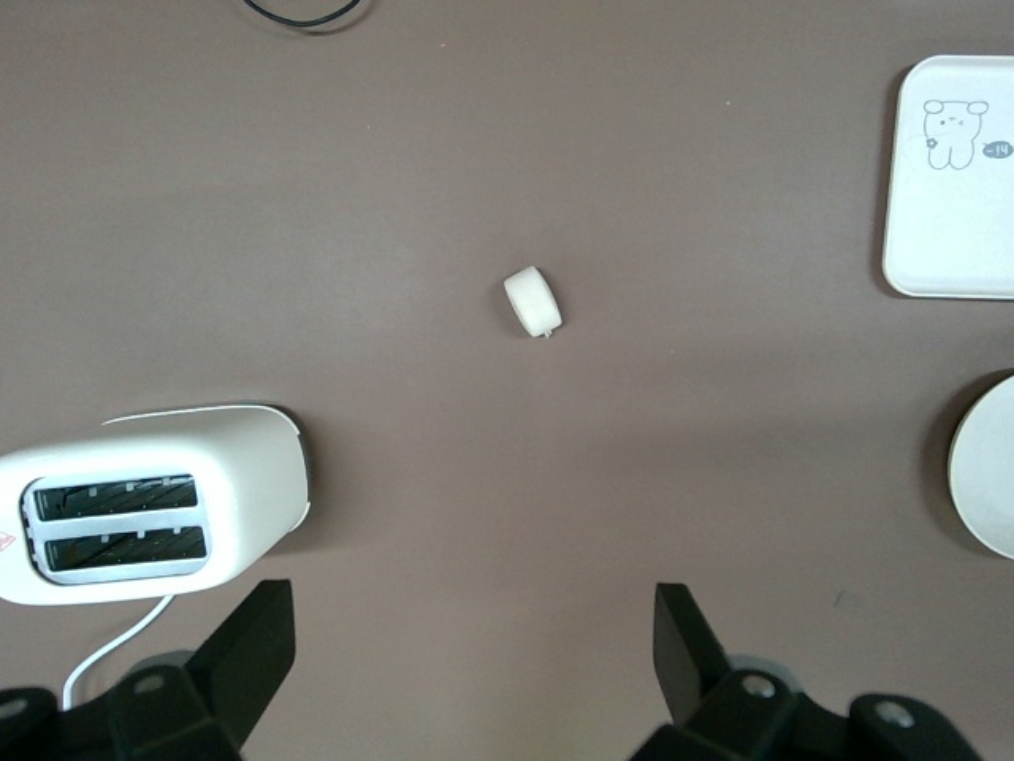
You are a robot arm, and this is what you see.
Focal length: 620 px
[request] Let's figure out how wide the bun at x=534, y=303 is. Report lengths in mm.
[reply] 38 millimeters
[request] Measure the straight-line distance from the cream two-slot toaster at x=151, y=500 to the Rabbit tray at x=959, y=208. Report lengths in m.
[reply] 0.788 meters
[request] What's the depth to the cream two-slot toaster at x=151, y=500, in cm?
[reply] 52.3 centimeters
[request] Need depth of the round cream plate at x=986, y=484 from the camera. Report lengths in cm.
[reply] 60.3 centimeters
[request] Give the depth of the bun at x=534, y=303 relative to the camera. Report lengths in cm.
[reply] 56.1 centimeters
